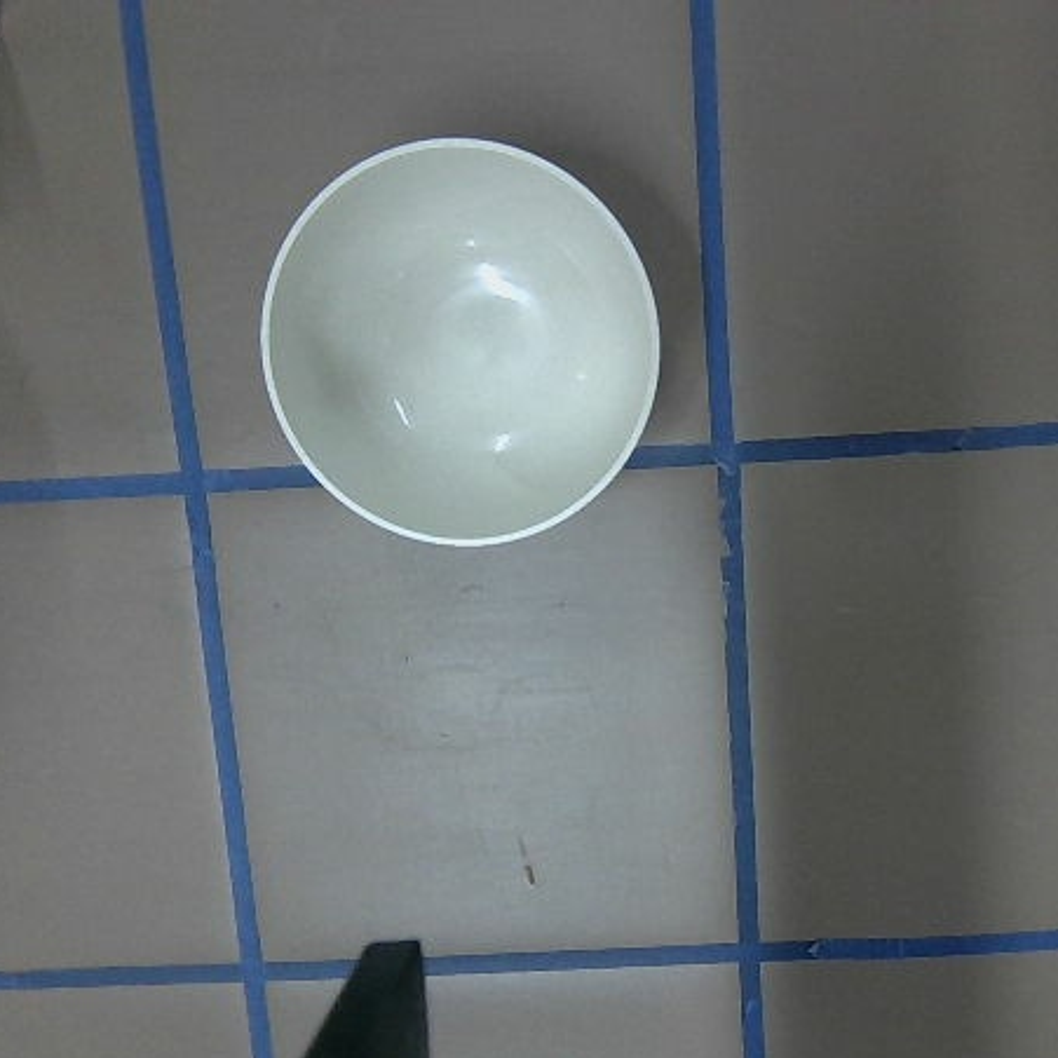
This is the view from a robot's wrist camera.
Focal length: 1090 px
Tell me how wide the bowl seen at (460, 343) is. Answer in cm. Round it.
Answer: About 15 centimeters.
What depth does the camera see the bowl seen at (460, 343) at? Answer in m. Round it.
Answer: About 0.48 meters from the camera.
